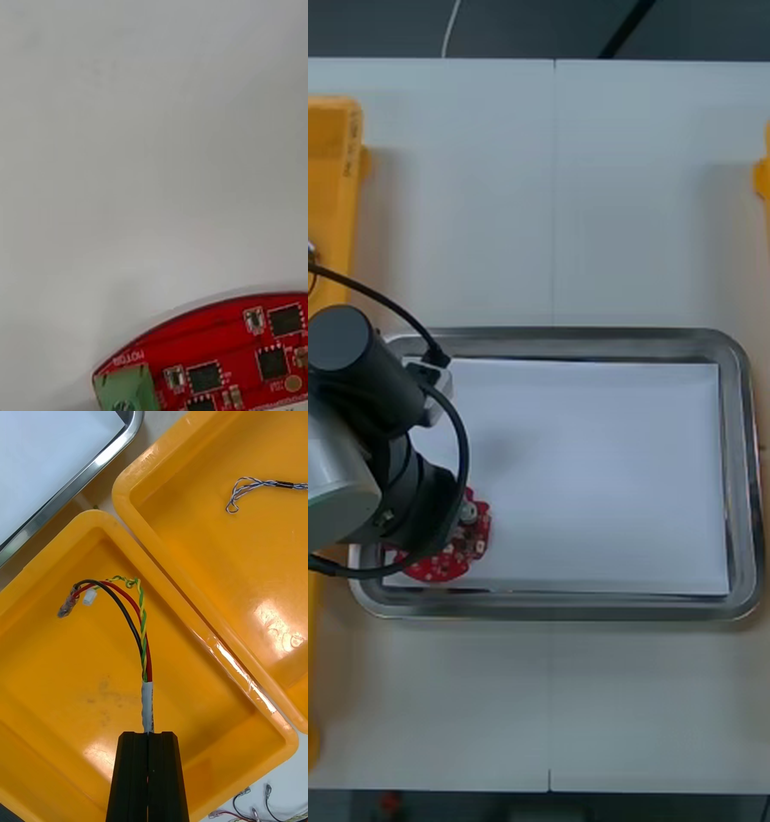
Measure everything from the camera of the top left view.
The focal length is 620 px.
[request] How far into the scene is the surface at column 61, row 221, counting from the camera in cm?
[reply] about 11.1 cm
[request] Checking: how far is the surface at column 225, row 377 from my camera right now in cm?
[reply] about 11.6 cm
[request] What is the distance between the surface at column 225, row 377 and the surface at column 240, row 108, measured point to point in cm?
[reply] about 5.1 cm
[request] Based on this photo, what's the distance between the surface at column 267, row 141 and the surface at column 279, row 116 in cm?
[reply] about 0.5 cm
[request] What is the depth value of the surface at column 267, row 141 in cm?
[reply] about 11.1 cm
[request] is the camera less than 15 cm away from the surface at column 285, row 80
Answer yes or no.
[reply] yes
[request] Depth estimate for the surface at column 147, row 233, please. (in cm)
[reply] about 11.3 cm
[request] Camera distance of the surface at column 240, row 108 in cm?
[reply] about 10.9 cm
